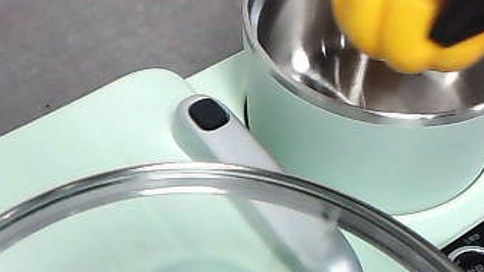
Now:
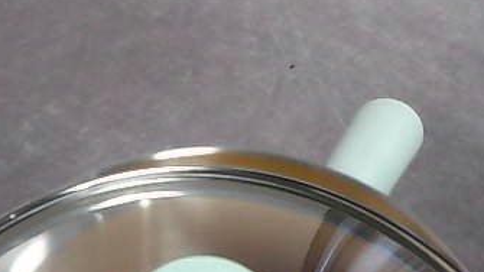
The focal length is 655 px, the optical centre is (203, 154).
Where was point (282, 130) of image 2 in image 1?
out of view
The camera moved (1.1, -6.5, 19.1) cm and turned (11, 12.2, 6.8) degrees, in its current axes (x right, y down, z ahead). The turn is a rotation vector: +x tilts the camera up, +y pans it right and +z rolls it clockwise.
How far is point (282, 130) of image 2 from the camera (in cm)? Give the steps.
Match in image 1: out of view, so can't triangulate
Depth: about 46.8 cm
